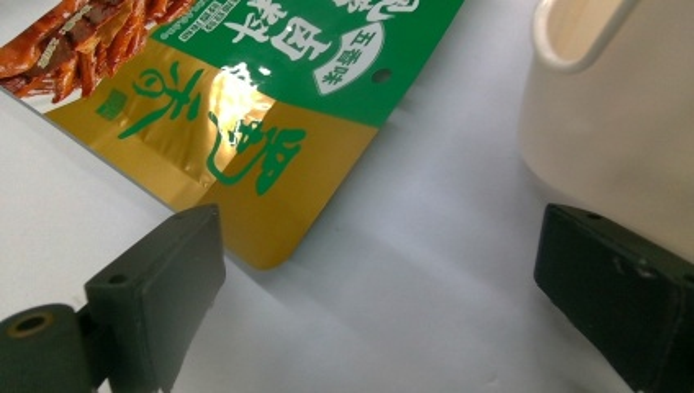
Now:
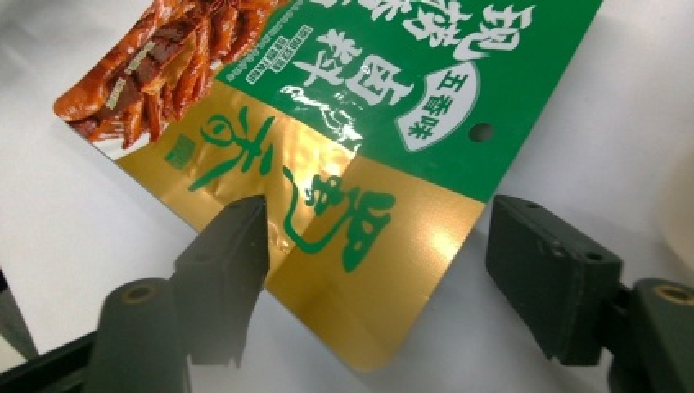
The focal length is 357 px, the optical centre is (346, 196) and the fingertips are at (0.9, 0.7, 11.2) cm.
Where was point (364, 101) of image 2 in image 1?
[286, 56]
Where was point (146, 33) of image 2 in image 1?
[83, 0]
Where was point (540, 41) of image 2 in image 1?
[434, 4]
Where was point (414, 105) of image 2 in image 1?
[330, 58]
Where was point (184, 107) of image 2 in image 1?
[117, 63]
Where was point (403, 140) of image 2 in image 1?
[317, 86]
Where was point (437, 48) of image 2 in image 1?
[354, 13]
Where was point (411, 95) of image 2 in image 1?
[328, 51]
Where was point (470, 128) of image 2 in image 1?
[373, 73]
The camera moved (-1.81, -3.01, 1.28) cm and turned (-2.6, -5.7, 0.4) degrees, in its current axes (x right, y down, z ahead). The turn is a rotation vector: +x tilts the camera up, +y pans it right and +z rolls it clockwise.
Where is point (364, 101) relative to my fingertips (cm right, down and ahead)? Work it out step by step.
In image 1: (286, 56)
Lens distortion: small
Corrected for the turn = (286, 56) rotated by (2.6, 5.7, -0.4) degrees = (320, 39)
Parallax in y = 39 - 101 = -62 px
Pixels from centre = 39 - 196 = -157 px
Depth = (focal length · move down - pixels from centre · move ahead) / parallax = (357 · (-3.01) - (-157) · 1.28) / (-62) = (-1074.57 - (-200.96)) / (-62) = -873.61 / (-62) = 14.1 cm
Right of the camera = (x - centre x) · depth / focal length = (364 - 346) · 14.1 / 357 = 0.7 cm
Down from the camera = (y - centre y) · depth / focal length = (101 - 196) · 14.1 / 357 = -3.8 cm
From the fingertips = (right, down, depth) - fingertips = (0.7, -3.8, 14.1) - (0.9, 0.7, 11.2) = (-0.2, -4.5, 2.9) cm
If I closed now, would that point be between the fingertips? no
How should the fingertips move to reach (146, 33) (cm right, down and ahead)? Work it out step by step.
In image 1: (83, 0)
Lens distortion: small
Corrected for the turn = (83, 0) rotated by (2.6, 5.7, -0.4) degrees = (127, -6)
Parallax in y = -6 - 33 = -39 px
Pixels from centre = -6 - 196 = -202 px
Depth = (focal length · move down - pixels from centre · move ahead) / parallax = (357 · (-3.01) - (-202) · 1.28) / (-39) = (-1074.57 - (-258.56)) / (-39) = -816.01 / (-39) = 20.9 cm
Right of the camera ≈ -11.9 cm
Down from the camera ≈ -9.6 cm
From the fingertips = (right, down, depth) - fingertips = (-11.9, -9.6, 20.9) - (0.9, 0.7, 11.2) = (-12.8, -10.3, 9.7) cm
If I closed now, would that point be between the fingertips? no
